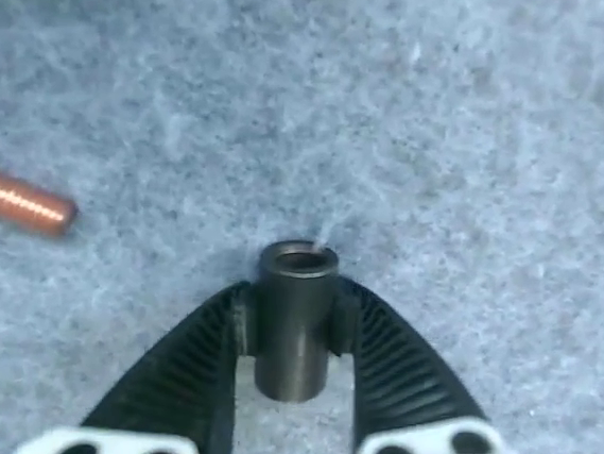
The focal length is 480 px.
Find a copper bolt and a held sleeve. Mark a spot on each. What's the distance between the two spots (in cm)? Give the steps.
Copper bolt: pixel (32, 206), depth ≈ 11.6 cm
Held sleeve: pixel (295, 352), depth ≈ 11.9 cm
Difference in the image plane ≈ 7.3 cm
Depth difference = 11.9 − 11.6 = 0.3 cm
Total distance = √(difference in the image plane² + depth difference²) = √(7.3² + 0.3²) = 7.3 cm
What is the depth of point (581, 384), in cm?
14.5
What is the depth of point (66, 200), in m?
0.121
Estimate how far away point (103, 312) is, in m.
0.134
